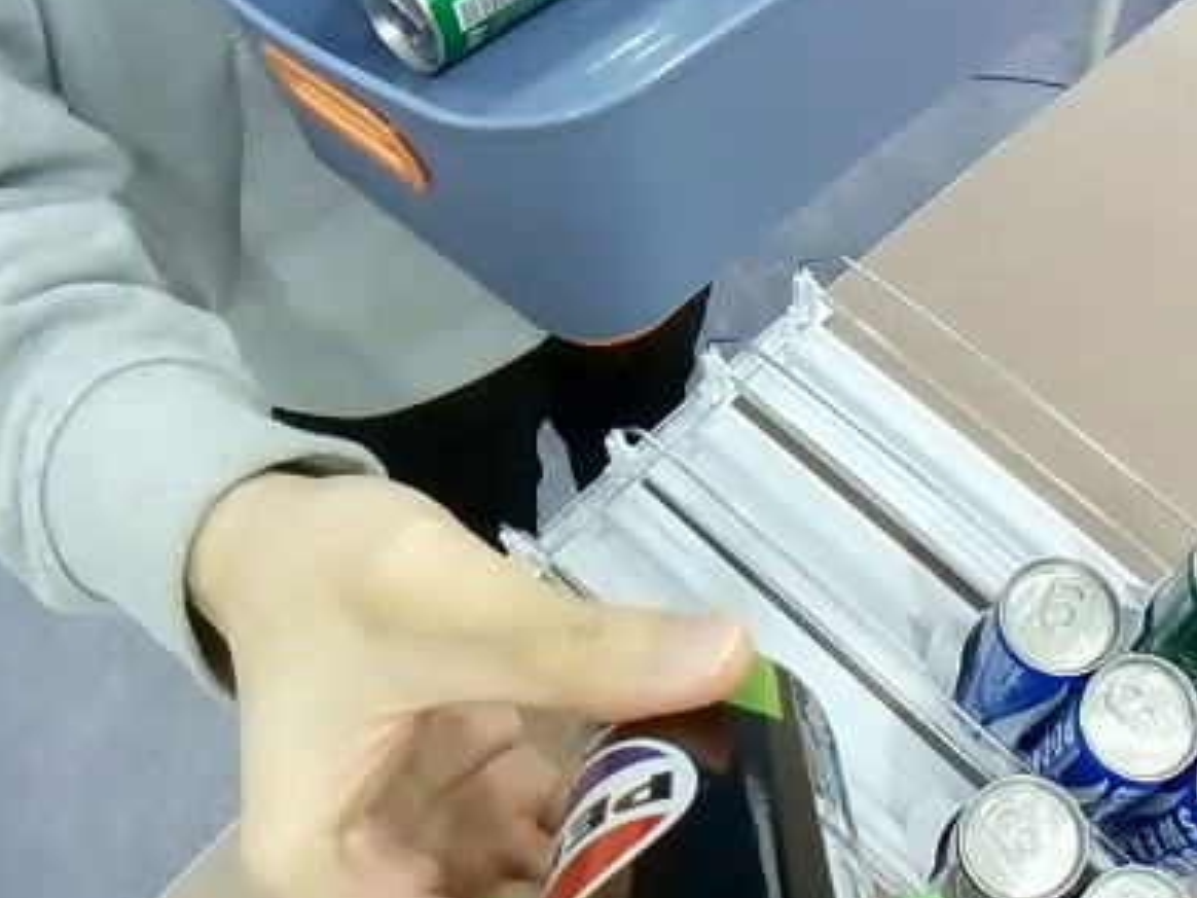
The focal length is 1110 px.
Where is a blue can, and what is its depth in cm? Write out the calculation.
Position in the image: (1050, 631)
Edges: (995, 605), (1076, 686)
Size in the image = sqrt((1076 - 995)^2 + (686 - 605)^2) = 115 px
Physical size ≈ 4.6 cm
Depth = focal length * physical size / size in the image = 1110 * 4.6 / 115 = 44.4 cm
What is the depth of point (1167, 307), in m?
0.64
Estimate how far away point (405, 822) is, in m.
0.23
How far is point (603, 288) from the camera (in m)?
0.33
